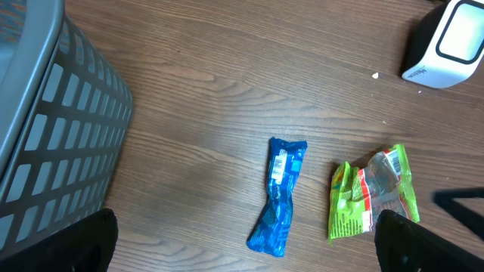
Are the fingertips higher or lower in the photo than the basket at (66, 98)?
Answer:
lower
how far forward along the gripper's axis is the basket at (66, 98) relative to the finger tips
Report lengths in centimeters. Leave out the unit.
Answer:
12.3
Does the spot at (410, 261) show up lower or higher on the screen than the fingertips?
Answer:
lower
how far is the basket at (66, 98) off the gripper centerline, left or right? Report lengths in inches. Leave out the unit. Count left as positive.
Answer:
5.7
